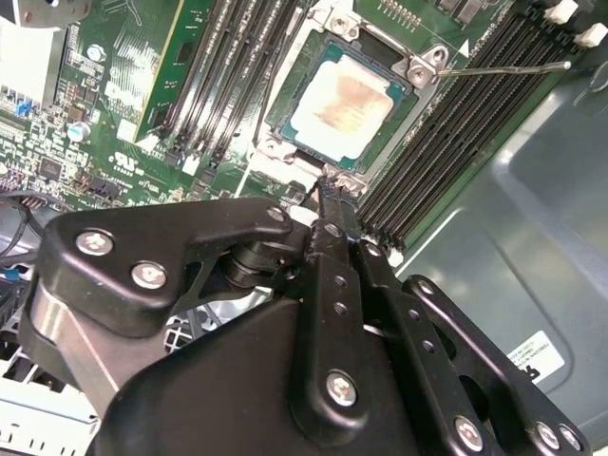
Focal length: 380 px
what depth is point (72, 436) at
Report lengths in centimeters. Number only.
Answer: 23.2
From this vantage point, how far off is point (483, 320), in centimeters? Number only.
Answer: 17.8
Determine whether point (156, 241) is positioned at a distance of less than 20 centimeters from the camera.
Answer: Yes
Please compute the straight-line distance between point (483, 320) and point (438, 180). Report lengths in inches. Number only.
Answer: 3.4
